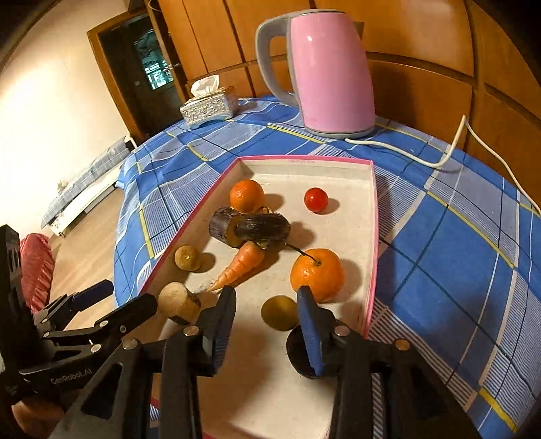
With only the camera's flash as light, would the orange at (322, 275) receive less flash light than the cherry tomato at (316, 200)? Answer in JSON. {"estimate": "no"}
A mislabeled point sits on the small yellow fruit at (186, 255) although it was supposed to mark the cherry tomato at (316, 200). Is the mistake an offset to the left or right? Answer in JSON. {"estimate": "left"}
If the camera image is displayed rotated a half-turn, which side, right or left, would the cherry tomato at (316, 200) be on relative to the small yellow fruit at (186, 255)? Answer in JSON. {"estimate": "left"}
